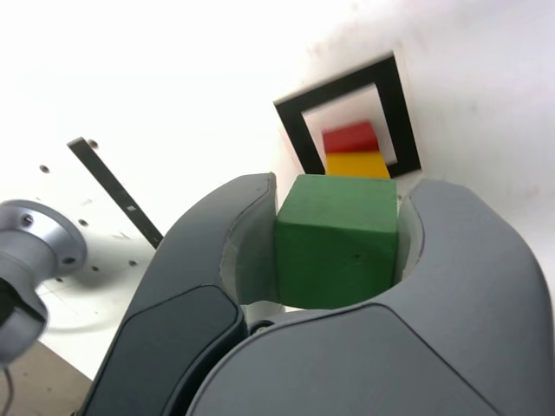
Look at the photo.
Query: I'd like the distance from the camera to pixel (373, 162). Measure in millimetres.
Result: Approximately 235mm.
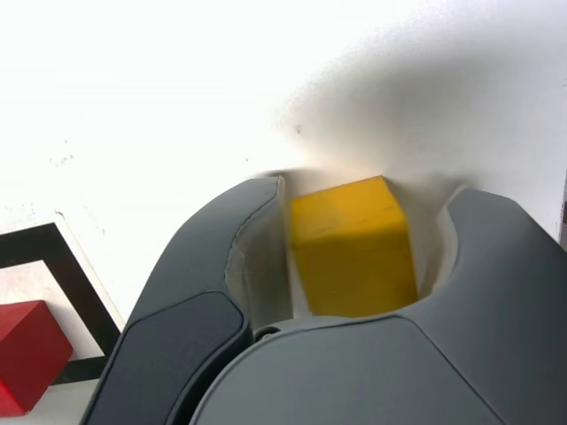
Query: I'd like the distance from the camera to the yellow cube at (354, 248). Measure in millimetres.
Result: Approximately 118mm.
